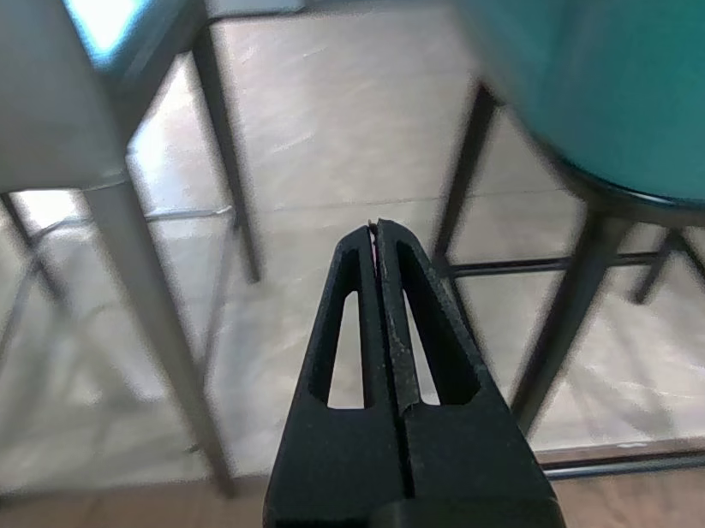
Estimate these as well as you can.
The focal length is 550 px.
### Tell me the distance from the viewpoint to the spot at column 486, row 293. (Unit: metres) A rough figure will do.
About 1.01 m.

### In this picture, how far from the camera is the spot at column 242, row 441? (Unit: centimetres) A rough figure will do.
About 81 cm.

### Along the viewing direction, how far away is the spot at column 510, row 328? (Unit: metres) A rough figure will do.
About 0.96 m.

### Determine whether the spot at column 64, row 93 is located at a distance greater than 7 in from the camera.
Yes.

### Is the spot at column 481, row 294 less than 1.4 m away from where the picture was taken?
Yes.

